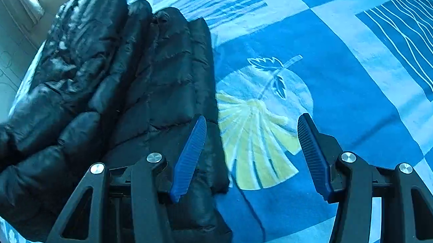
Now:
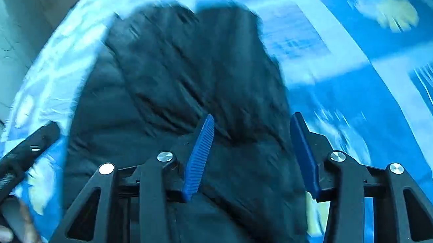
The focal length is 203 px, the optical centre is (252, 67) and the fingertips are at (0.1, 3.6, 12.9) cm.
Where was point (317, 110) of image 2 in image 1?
[252, 60]
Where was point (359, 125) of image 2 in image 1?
[298, 67]
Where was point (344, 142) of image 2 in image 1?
[280, 86]
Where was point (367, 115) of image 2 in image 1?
[307, 57]
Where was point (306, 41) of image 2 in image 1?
[246, 2]
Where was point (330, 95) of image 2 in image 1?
[265, 44]
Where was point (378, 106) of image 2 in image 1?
[320, 47]
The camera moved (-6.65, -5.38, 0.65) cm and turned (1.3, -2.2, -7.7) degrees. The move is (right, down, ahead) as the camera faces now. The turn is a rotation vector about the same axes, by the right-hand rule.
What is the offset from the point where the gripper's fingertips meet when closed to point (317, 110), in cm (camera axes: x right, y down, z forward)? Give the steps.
Match in image 1: (252, 60)
Lens distortion: too large to triangulate
Estimated depth ≈ 22.1 cm
Right of the camera ≈ 7.5 cm
Down from the camera ≈ 5.1 cm
From the fingertips = (right, down, depth) - fingertips = (7.5, 5.1, 22.1) - (0.1, 3.6, 12.9) = (7.4, 1.5, 9.2) cm
Between the fingers? no
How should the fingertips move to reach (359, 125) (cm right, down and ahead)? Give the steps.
Match in image 1: (298, 67)
Lens distortion: too large to triangulate
Estimated depth ≈ 19.8 cm
Right of the camera ≈ 12.0 cm
Down from the camera ≈ 6.6 cm
From the fingertips = (right, down, depth) - fingertips = (12.0, 6.6, 19.8) - (0.1, 3.6, 12.9) = (11.9, 3.0, 6.9) cm
Between the fingers? no
